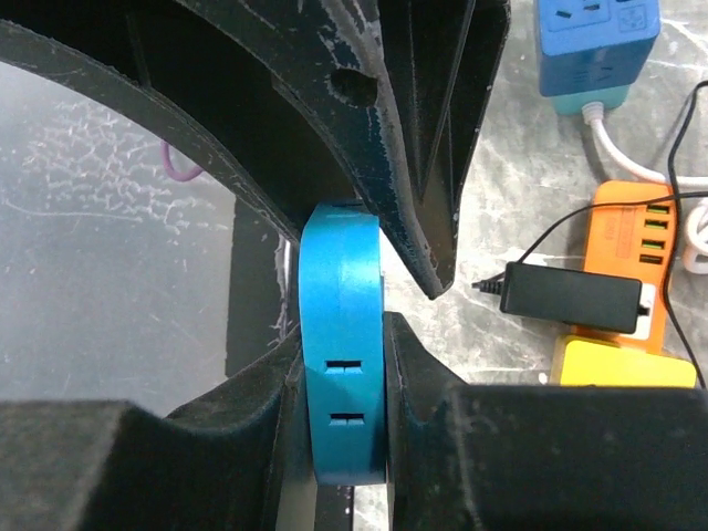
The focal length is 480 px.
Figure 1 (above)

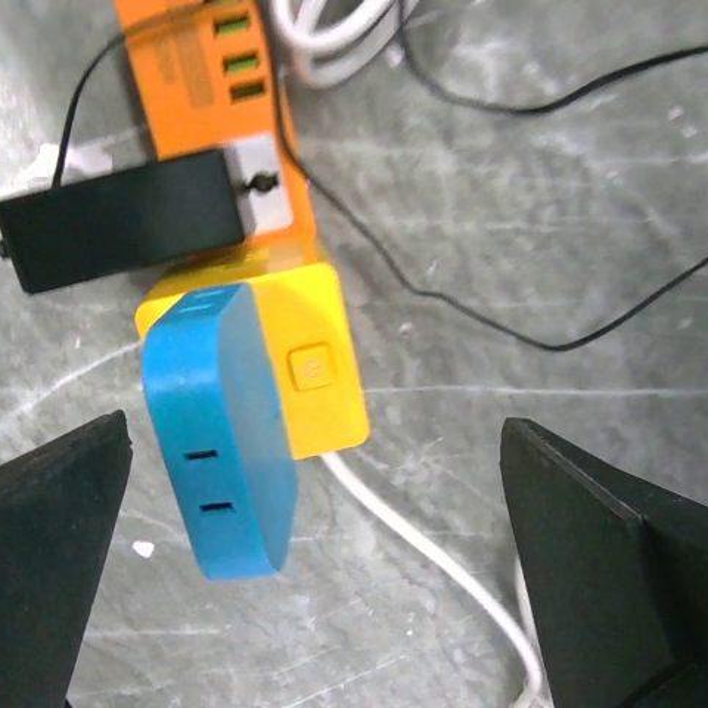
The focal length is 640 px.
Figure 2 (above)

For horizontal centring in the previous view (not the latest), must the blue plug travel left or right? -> Left.
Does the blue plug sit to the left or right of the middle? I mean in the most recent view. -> Left.
